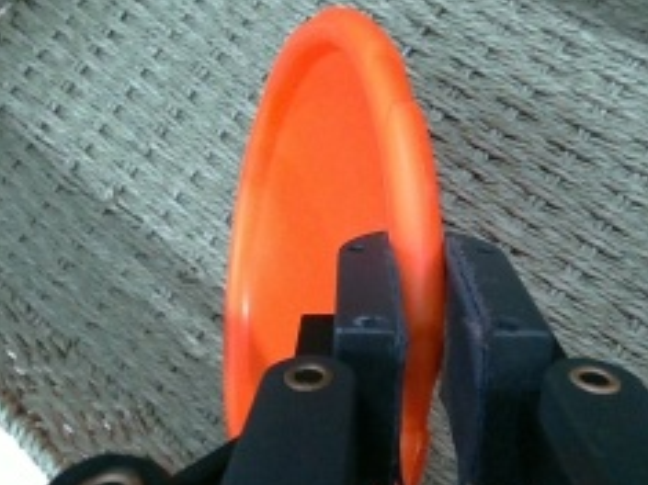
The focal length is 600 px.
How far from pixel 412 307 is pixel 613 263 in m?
0.141

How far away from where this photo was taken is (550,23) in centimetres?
22.7

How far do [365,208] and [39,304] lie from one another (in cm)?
16.5

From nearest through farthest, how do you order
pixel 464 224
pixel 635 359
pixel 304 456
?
pixel 304 456 → pixel 635 359 → pixel 464 224

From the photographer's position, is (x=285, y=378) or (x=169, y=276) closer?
(x=285, y=378)

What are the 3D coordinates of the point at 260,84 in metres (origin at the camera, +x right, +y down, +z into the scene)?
(-0.027, -0.068, 0.257)

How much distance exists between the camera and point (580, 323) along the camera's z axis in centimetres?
20.0

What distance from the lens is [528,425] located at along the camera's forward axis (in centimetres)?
7.4

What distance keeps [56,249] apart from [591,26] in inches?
9.39

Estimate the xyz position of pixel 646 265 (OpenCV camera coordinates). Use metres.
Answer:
(0.110, 0.008, 0.199)

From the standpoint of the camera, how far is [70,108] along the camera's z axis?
0.282 meters

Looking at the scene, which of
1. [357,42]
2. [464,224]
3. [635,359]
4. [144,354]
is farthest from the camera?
[144,354]

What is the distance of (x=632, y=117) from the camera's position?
0.211 m

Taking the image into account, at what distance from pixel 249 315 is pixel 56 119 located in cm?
14.3

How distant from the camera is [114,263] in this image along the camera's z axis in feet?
0.843

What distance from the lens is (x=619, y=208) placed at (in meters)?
0.205

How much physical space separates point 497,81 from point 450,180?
0.044 metres

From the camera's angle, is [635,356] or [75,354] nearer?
[635,356]

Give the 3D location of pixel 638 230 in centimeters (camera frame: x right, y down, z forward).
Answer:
(10.9, -0.4, 20.2)

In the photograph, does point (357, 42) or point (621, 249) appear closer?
point (357, 42)

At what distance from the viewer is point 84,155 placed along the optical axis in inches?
10.78

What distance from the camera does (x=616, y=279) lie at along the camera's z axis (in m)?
0.200
